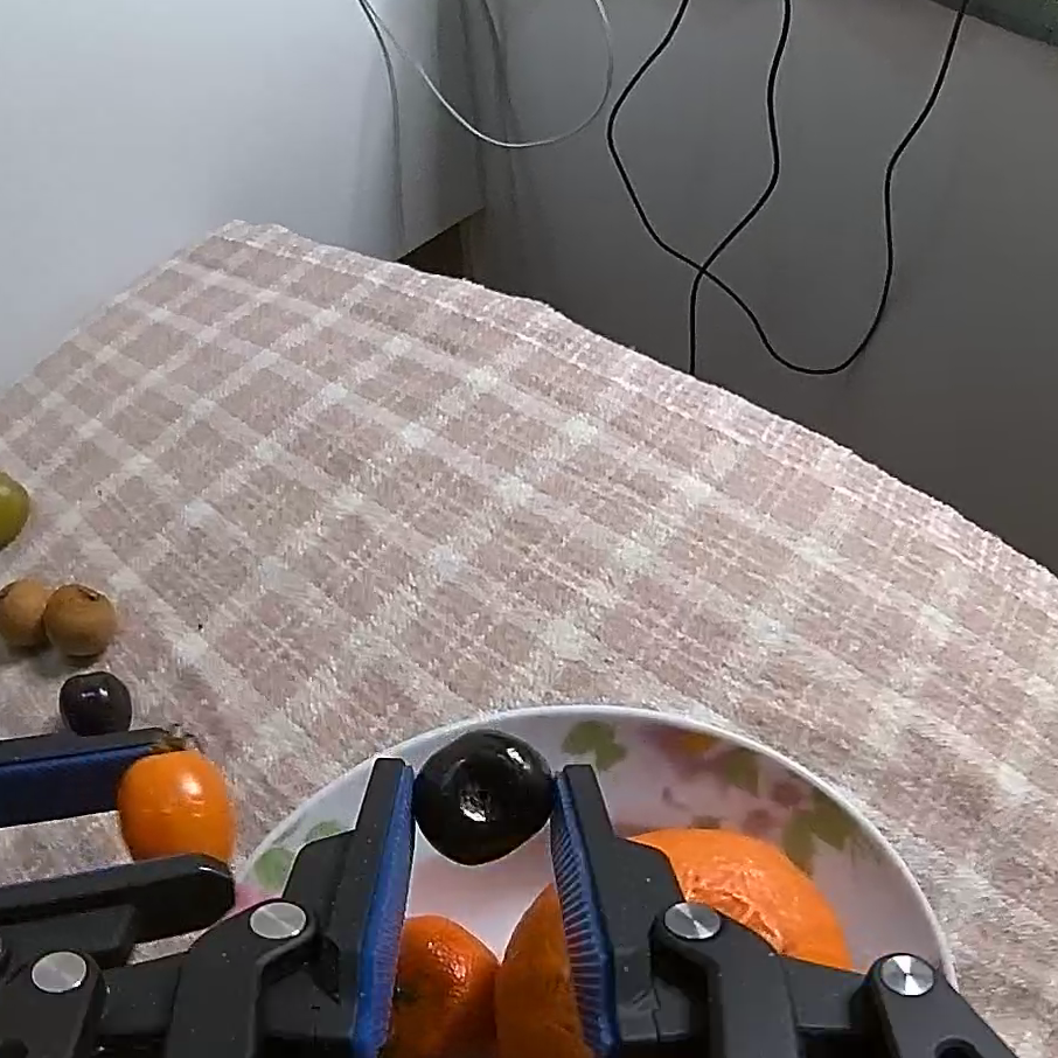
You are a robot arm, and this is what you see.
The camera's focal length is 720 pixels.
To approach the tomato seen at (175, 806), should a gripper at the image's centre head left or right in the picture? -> left
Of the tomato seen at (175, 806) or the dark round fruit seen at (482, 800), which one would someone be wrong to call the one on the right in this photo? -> the tomato
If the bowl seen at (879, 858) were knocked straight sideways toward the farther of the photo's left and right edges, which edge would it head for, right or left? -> left
